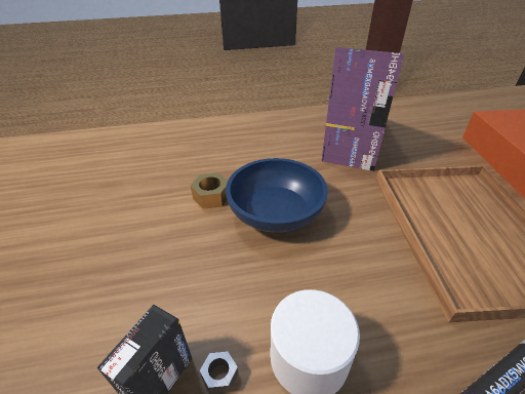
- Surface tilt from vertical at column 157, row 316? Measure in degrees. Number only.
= 90
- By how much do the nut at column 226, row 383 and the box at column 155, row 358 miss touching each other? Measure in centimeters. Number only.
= 1.1
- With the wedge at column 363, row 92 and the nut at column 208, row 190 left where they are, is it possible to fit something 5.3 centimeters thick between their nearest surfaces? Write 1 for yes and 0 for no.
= 1
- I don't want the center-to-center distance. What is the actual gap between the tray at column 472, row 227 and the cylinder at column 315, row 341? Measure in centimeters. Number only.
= 7.5
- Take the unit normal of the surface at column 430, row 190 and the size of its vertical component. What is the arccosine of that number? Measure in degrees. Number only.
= 0
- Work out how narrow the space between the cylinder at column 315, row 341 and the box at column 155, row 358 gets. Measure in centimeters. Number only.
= 4.9
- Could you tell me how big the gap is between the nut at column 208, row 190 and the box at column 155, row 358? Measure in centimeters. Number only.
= 13.0
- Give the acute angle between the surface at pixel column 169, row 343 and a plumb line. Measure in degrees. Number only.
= 0
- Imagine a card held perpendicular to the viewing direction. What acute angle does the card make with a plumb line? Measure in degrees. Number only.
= 41
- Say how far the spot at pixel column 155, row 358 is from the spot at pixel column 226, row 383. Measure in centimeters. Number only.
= 4.6
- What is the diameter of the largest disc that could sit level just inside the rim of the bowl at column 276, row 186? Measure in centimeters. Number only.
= 8.1
